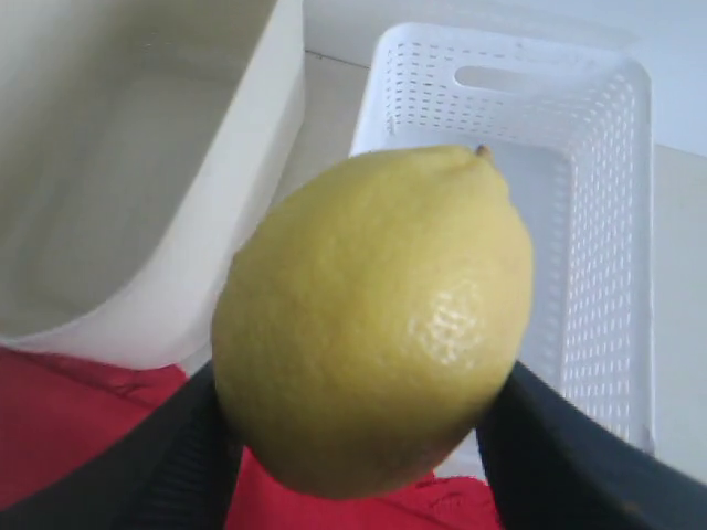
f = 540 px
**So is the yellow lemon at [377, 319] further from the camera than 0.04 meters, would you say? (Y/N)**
Y.

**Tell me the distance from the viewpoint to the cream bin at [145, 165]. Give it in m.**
Looks like 0.369 meters.

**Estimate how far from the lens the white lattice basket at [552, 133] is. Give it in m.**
Depth: 0.332 meters.

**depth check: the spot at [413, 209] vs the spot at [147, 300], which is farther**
The spot at [147, 300] lies farther out.

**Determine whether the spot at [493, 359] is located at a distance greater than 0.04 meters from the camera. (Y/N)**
Y.

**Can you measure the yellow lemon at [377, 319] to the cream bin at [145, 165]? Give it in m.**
roughly 0.326 meters

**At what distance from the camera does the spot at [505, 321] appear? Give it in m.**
It's 0.094 meters away.

